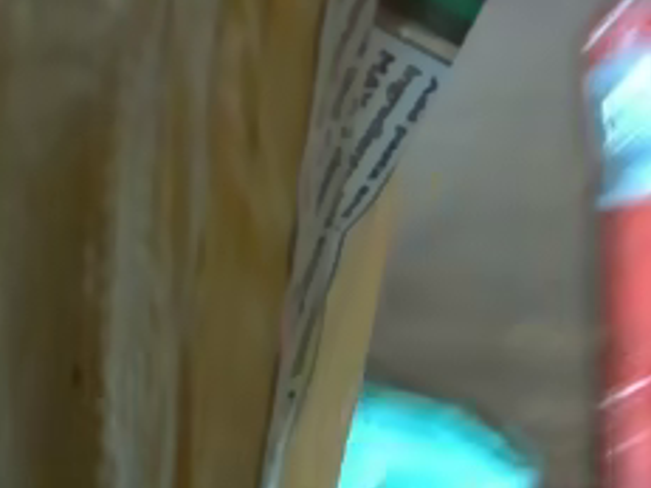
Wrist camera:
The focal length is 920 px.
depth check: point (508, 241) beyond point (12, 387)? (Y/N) Y
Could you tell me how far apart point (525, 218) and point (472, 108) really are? 3.0 cm
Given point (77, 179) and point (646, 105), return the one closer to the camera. point (77, 179)
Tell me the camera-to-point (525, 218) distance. 23.5 cm
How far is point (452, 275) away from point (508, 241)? 1.5 cm
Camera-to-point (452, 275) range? 23.5 cm
